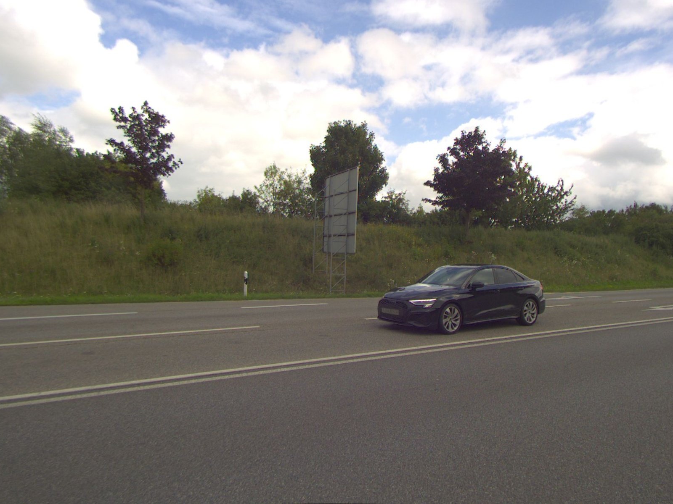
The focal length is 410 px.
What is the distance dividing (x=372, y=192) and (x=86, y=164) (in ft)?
68.3

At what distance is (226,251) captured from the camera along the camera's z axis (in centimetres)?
2075

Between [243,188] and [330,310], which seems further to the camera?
[243,188]

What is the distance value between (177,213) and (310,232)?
25.5 ft

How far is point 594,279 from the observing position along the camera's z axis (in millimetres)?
28720

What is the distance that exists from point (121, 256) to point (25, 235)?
14.8 feet

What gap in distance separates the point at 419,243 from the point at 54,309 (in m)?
20.9

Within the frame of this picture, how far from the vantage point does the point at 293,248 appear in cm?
2249

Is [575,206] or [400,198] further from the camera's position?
[575,206]

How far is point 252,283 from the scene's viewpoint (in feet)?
62.5

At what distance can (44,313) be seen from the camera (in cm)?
1002

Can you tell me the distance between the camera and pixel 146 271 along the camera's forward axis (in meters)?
18.3

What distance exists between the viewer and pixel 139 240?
20247 millimetres

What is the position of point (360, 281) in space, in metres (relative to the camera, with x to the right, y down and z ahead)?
(1.25, 1.48, 21.46)

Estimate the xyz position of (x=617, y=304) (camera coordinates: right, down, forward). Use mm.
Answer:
(9549, 1718, 14089)

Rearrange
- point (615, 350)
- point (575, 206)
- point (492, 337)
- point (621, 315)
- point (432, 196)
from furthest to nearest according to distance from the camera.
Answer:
1. point (575, 206)
2. point (432, 196)
3. point (621, 315)
4. point (492, 337)
5. point (615, 350)

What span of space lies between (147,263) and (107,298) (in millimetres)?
4813

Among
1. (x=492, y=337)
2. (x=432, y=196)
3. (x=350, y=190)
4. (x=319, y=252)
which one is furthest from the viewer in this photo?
(x=432, y=196)

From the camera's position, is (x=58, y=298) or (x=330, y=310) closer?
(x=330, y=310)

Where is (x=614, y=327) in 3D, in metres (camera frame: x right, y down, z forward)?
(6.07, 1.59, 9.04)

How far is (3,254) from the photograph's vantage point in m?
17.2

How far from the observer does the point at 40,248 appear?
59.2ft

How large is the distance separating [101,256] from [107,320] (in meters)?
10.6
